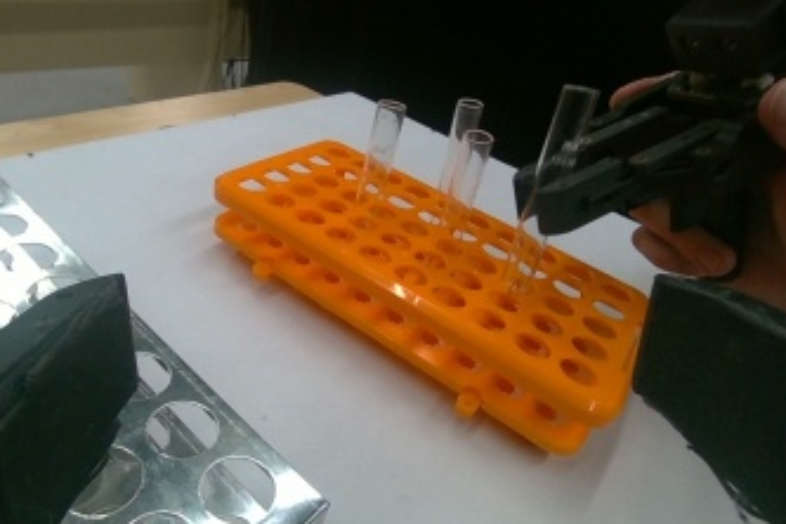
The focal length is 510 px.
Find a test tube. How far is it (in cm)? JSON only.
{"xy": [579, 97], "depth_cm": 21.5}
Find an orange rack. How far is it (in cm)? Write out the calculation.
Pixel: (529, 352)
Edges: (215, 184), (628, 391)
Size in the image = sqrt((628 - 215)**2 + (391 - 184)**2) = 462 px
Actual size ~ 24.0 cm
Depth = focal length * actual size / size in the image = 510 * 24.0 / 462 = 26.5 cm
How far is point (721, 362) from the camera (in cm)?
7.5
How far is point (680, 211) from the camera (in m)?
0.244
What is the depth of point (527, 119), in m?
1.094
